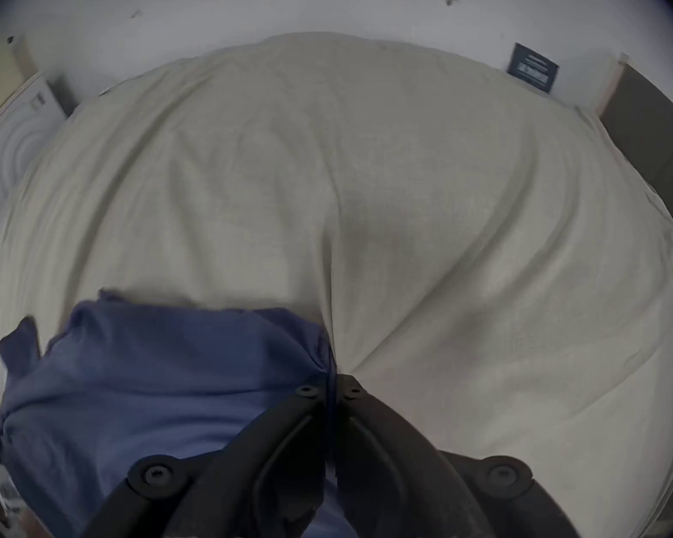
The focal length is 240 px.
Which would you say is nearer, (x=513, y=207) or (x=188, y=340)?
(x=188, y=340)

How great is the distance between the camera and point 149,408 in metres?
0.103

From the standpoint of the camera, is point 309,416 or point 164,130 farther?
point 164,130

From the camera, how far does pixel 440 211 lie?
0.156 m

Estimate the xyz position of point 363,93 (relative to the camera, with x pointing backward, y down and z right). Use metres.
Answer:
(-0.234, -0.204, 0.033)

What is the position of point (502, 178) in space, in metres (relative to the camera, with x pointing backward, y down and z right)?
(-0.177, -0.081, 0.150)

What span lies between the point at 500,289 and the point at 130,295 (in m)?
0.245

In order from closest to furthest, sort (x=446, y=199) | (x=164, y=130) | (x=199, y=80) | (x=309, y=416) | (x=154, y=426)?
(x=309, y=416) → (x=154, y=426) → (x=446, y=199) → (x=164, y=130) → (x=199, y=80)

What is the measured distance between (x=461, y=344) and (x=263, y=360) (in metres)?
0.105

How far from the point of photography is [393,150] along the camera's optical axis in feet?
0.601

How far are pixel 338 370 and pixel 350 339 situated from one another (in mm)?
17

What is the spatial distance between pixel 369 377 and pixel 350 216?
0.314 ft

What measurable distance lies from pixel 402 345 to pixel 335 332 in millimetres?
35

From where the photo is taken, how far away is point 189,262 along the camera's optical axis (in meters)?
0.138

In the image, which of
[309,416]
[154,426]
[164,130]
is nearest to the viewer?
[309,416]

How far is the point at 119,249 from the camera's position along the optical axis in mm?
141

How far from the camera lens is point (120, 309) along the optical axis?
0.119 m

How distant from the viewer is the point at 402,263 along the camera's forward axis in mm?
138

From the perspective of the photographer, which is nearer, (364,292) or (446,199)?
(364,292)

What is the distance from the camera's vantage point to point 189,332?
0.388 ft

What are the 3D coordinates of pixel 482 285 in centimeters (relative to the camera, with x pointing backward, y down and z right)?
(-13.1, 1.0, 8.9)

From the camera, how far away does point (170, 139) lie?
19.8 centimetres

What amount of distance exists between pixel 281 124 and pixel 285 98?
6.2cm
